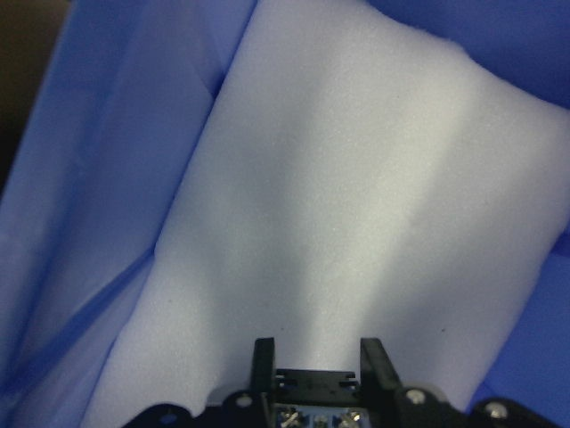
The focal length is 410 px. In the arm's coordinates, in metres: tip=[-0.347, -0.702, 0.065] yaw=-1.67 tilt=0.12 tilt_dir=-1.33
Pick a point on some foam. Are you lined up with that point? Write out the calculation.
Foam: pixel (375, 187)
Going straight down, the gripper lands at: (317, 363)
Gap right in the picture ≈ 0.033 m
Gap up in the picture ≈ 0.067 m
Picture right, in the arm's axes = (cos(yaw), sin(yaw)) = (cos(-1.67), sin(-1.67)) = (-0.099, -0.995)
Picture up, in the arm's axes = (-sin(yaw), cos(yaw)) = (0.995, -0.099)
Move = gap right × picture right + gap up × picture up = 0.033 × (-0.099, -0.995) + 0.067 × (0.995, -0.099) = (0.063, -0.039) m
New position = tip + move = (-0.347, -0.702) + (0.063, -0.039) = (-0.284, -0.741) m
Length of the move = √(0.063² + (-0.039)²) = 0.074 m
Lined up (within 0.02 m)? 0.074 ≥ 0.02, so no
